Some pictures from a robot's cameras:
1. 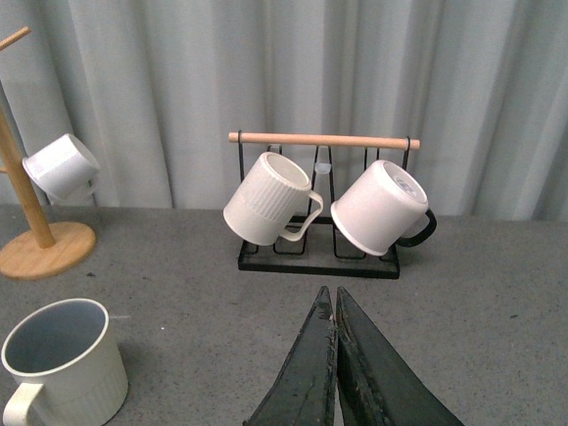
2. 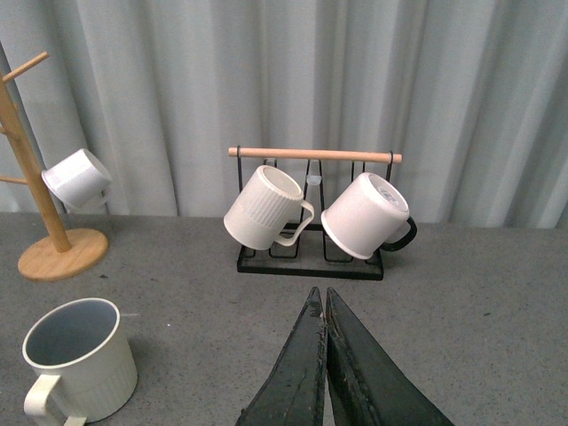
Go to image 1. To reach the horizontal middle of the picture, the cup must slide right.
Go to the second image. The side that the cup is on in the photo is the left.
